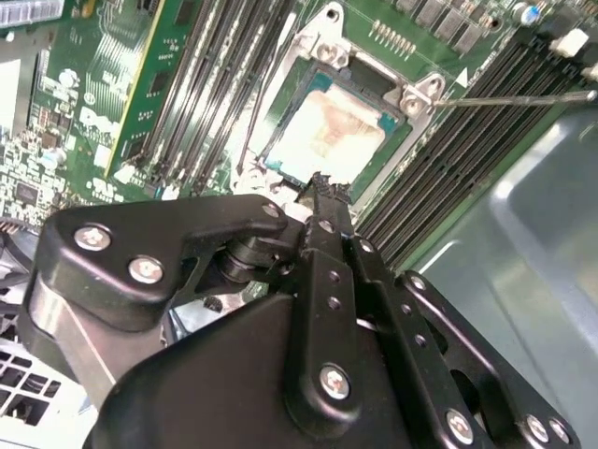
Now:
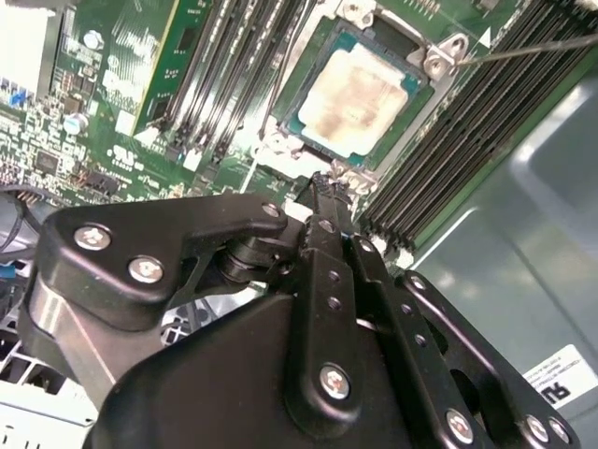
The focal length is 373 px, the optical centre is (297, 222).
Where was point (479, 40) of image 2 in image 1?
[456, 80]
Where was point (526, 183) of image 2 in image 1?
[504, 220]
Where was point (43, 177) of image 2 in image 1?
[23, 207]
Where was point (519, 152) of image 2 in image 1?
[499, 187]
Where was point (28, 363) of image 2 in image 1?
[8, 393]
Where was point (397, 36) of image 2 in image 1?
[373, 75]
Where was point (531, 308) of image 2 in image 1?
[503, 353]
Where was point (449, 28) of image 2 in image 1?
[426, 68]
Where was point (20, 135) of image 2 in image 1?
[0, 168]
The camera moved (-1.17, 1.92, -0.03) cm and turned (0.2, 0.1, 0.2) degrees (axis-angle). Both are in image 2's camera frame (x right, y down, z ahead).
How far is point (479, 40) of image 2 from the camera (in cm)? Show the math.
Match in image 1: (456, 80)
Lens distortion: small
Corrected for the turn = (456, 80) rotated by (-0.2, -0.1, -0.2) degrees = (455, 81)
Shift in y = 81 - 40 = 41 px
Pixels from centre = 81 - 222 = -141 px
Depth = (focal length * move down - pixels from centre * move ahead) / shift = (373 * 1.92 - (-141) * (-0.03)) / 41 = (716.16 - 4.23) / 41 = 711.93 / 41 = 17.4 cm
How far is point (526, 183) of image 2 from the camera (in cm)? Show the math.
Match in image 1: (504, 220)
Lens distortion: small
Corrected for the turn = (504, 220) rotated by (-0.2, -0.1, -0.2) degrees = (503, 221)
Shift in y = 221 - 183 = 38 px
Pixels from centre = 221 - 222 = -1 px
Depth = (focal length * move down - pixels from centre * move ahead) / shift = (373 * 1.92 - (-1) * (-0.03)) / 38 = (716.16 - 0.03) / 38 = 716.13 / 38 = 18.8 cm
